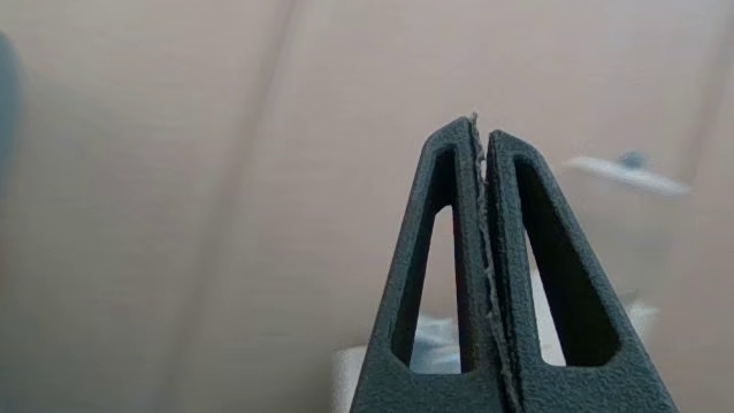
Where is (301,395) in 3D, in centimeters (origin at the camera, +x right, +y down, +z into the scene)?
(-13.0, 38.5, 155.4)

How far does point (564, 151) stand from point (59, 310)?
104.3 centimetres

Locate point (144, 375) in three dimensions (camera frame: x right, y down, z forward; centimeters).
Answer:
(-44.5, 33.9, 154.1)

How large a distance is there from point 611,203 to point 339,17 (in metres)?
0.606

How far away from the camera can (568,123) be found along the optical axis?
145.6 centimetres

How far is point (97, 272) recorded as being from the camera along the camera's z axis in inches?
58.86

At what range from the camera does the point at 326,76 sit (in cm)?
143.0

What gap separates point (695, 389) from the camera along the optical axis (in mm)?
1556

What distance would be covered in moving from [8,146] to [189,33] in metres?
0.380

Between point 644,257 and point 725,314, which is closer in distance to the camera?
point 644,257

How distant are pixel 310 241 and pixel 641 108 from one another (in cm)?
70.8

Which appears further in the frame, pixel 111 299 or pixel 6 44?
pixel 111 299

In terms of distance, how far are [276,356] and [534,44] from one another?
805 millimetres

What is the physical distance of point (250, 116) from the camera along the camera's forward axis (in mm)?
1442

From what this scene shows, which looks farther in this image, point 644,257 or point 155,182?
point 155,182

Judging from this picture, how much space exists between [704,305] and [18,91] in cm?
142.2

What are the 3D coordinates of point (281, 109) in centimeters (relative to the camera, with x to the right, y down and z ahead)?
(-16.2, -18.6, 144.1)

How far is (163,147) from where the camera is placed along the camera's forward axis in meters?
1.450

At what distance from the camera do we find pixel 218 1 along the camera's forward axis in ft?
4.583

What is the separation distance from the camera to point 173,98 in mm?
1430

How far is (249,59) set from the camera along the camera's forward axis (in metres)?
1.420
